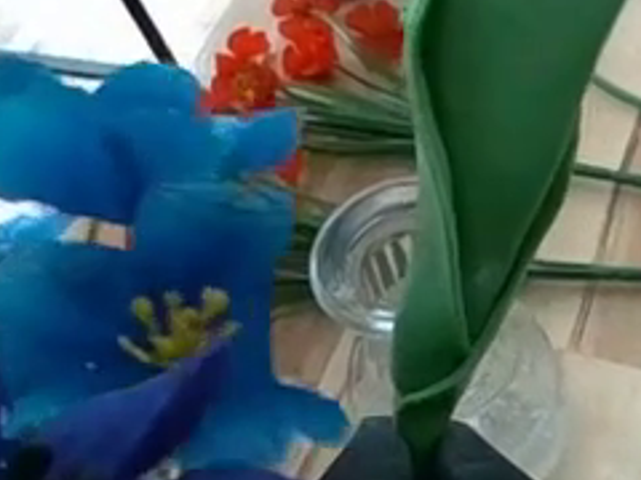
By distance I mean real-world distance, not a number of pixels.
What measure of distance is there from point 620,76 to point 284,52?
0.170 metres

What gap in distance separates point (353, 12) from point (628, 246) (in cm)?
20.5

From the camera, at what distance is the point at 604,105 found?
0.406 meters

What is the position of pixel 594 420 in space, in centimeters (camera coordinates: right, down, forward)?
(10.3, 6.8, 31.7)

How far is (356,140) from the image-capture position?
0.425 meters

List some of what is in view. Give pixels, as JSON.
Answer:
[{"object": "broad green leaf", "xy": [444, 374]}, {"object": "patterned vase", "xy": [393, 270]}]

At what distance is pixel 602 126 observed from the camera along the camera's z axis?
398mm

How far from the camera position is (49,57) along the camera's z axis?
55.1 centimetres

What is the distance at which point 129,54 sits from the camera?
53.0 cm

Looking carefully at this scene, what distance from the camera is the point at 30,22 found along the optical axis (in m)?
0.582

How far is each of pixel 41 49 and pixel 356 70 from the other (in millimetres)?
223

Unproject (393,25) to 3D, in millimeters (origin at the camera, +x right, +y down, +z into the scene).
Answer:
(39, -111, 463)

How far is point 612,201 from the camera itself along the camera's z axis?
373 mm

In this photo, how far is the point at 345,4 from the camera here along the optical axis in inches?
19.16
